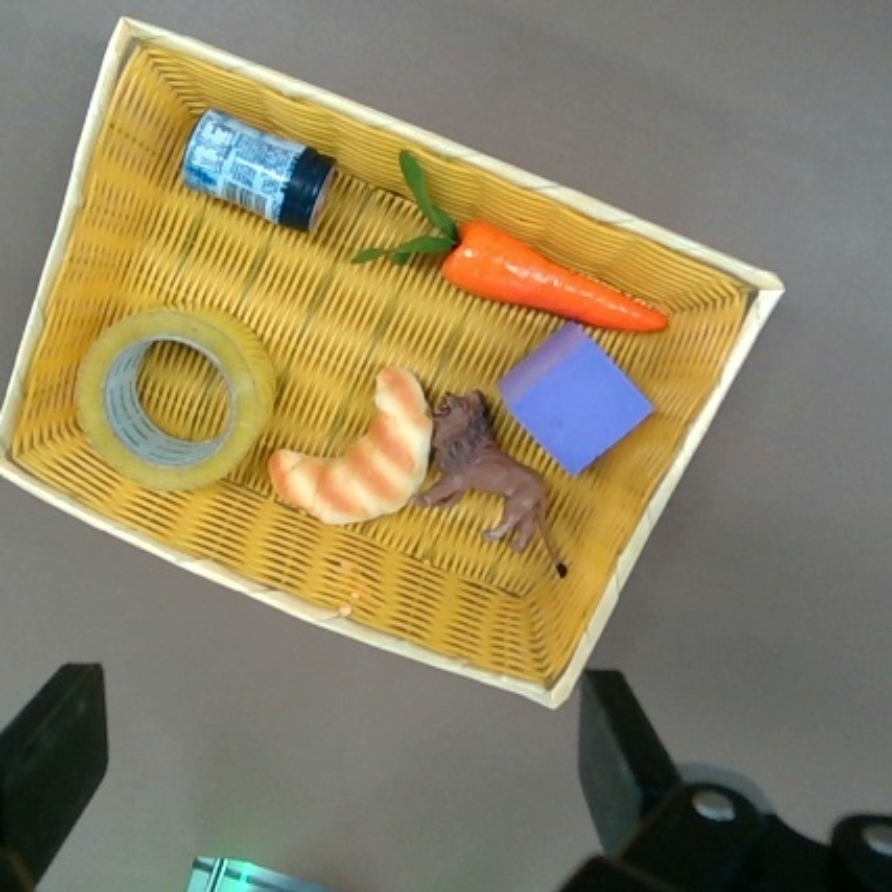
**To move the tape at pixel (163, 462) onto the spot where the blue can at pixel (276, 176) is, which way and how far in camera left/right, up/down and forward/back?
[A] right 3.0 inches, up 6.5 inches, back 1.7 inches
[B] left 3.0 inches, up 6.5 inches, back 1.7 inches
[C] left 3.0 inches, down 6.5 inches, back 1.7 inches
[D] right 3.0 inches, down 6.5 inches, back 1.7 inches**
A

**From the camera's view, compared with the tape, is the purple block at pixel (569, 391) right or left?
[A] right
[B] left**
A

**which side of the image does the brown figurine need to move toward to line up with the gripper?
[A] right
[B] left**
B

